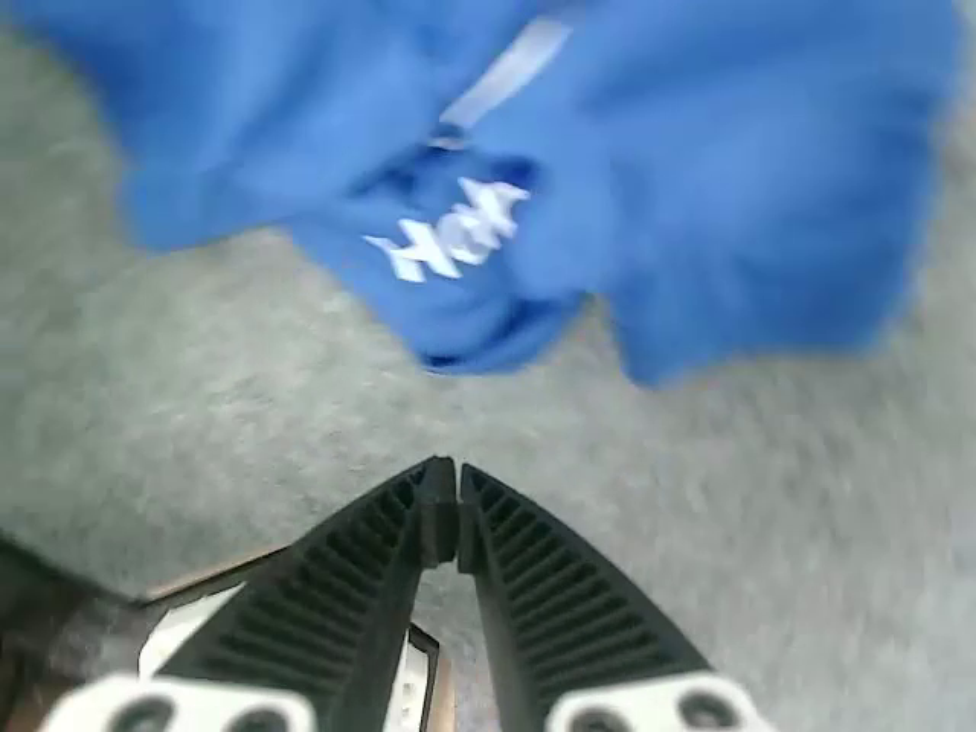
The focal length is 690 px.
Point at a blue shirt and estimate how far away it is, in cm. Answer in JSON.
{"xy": [688, 183], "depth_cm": 20.9}
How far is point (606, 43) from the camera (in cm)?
19.9
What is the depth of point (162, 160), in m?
0.207
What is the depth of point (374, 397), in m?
0.235
